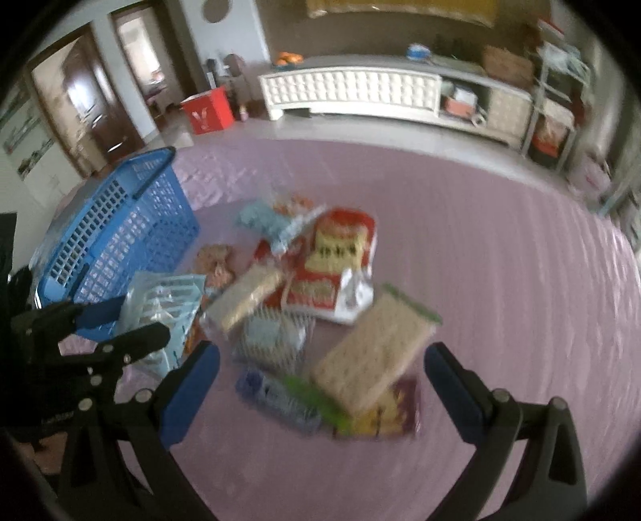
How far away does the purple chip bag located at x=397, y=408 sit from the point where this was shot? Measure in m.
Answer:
0.166
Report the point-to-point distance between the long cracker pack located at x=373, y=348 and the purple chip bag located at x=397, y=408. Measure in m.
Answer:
0.054
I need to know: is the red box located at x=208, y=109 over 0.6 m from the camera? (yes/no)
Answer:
Yes.
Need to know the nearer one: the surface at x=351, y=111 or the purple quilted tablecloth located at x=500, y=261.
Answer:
purple quilted tablecloth located at x=500, y=261
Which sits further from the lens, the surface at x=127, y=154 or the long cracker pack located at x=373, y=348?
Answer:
surface at x=127, y=154
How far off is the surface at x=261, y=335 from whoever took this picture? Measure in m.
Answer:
0.206
